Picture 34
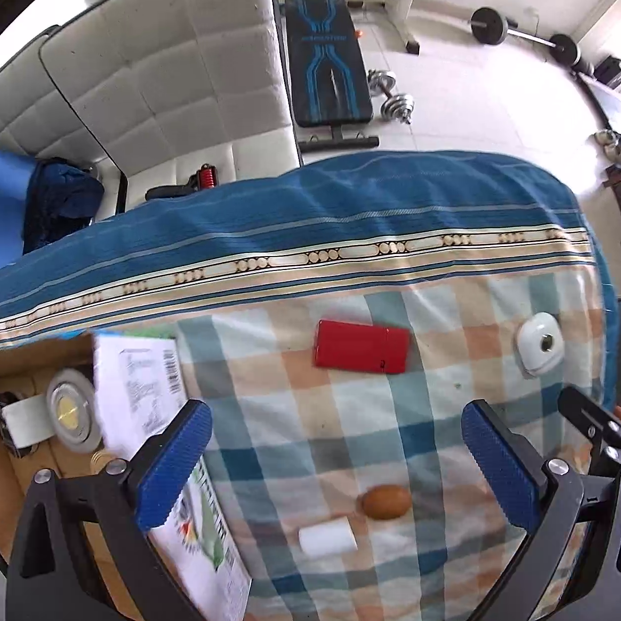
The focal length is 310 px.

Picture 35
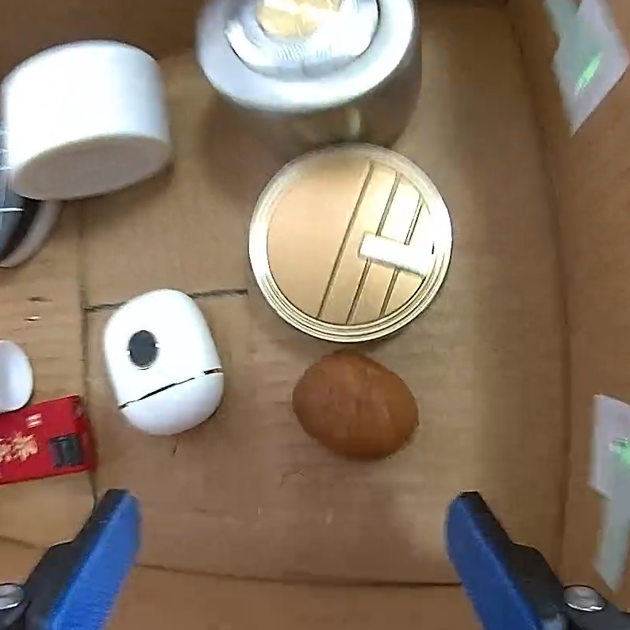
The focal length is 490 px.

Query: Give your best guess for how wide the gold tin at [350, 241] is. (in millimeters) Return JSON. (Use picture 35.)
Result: {"estimate_mm": 61}
